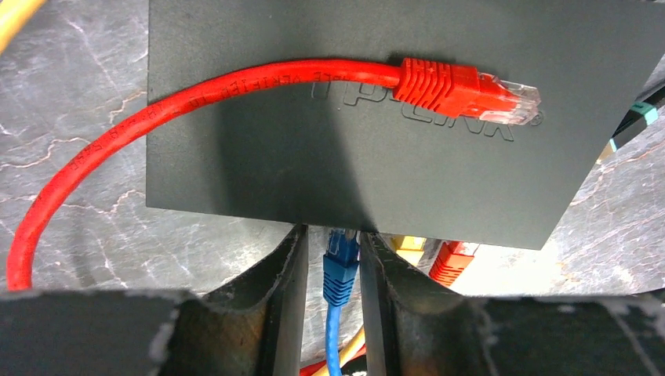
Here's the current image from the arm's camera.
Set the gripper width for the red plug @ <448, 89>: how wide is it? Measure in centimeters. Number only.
1.5
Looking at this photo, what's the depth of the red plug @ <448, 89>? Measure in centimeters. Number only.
10.0
